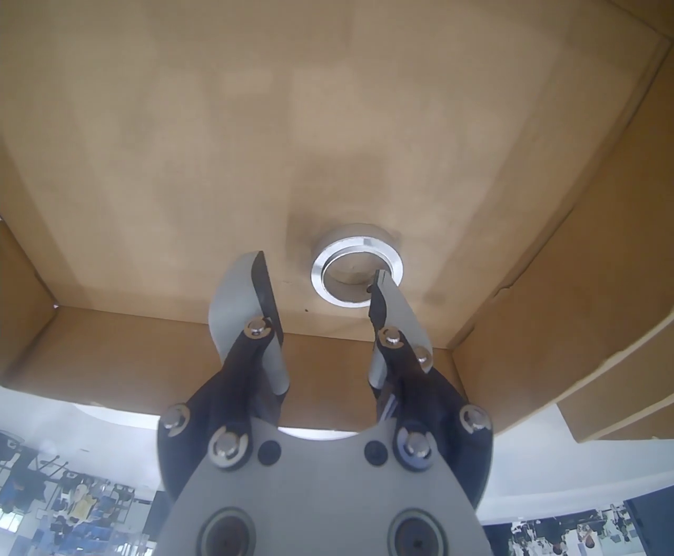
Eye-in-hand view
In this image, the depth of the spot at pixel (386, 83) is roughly 9.2 cm.
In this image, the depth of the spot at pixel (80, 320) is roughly 17.1 cm.
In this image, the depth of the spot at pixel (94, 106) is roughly 9.5 cm.
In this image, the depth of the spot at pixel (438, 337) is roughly 18.7 cm.
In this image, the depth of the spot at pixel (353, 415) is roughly 16.0 cm.
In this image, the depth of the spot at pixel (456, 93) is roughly 9.3 cm.
